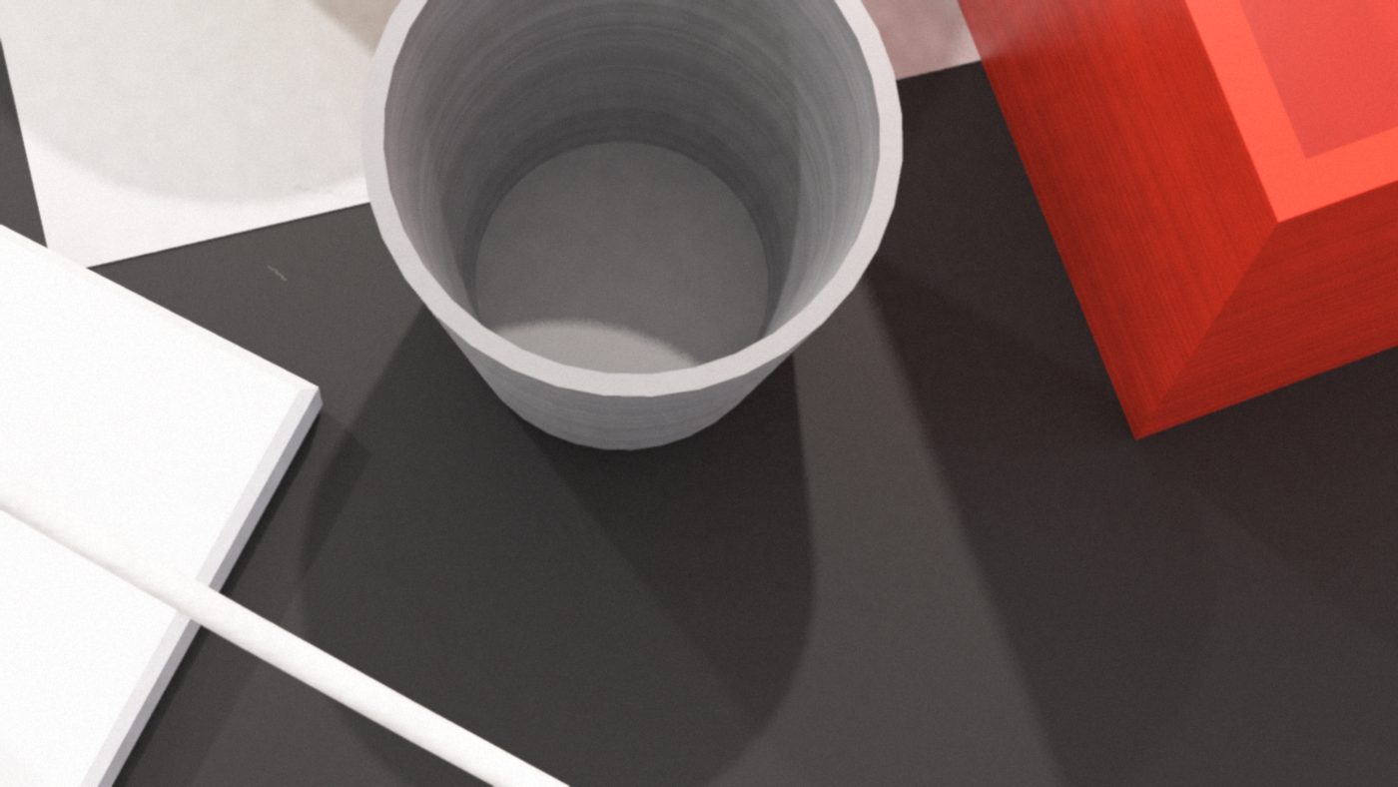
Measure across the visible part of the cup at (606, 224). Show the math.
Physical size ≈ 6.7 cm
Opposite edges: (377, 224), (886, 224)
Size in the image = 886 - 377 = 509 px
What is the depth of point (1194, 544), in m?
0.593
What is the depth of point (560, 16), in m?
0.557
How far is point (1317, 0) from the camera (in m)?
0.610
